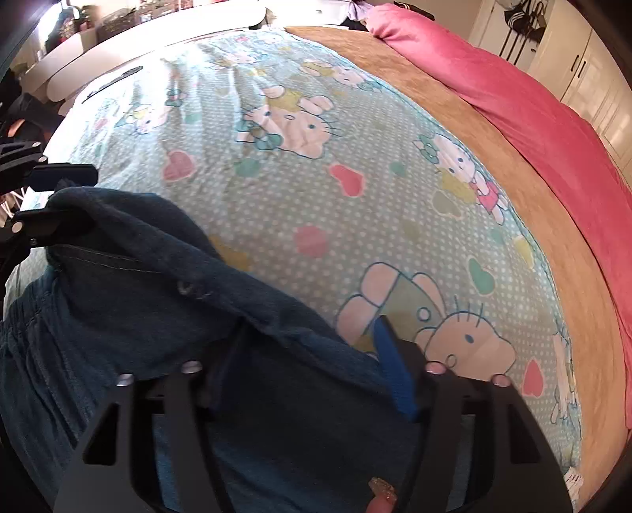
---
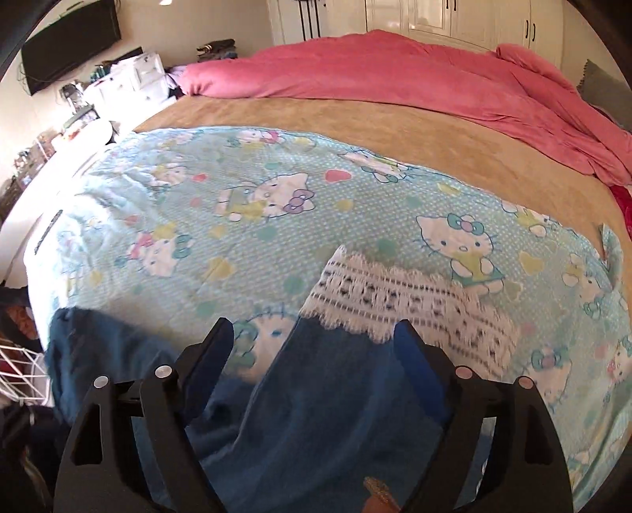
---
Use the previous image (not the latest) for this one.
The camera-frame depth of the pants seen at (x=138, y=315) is 4 inches.
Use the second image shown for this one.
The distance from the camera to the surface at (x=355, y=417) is 5 inches.
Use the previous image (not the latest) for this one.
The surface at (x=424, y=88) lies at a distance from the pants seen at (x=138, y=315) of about 18 inches.
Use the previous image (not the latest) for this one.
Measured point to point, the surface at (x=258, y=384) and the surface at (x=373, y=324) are 3 inches apart.
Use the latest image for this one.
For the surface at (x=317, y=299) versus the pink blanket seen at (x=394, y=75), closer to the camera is the surface at (x=317, y=299).
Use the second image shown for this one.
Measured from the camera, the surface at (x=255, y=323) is 8 inches away.
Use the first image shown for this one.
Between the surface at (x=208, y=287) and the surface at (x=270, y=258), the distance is 2 inches.
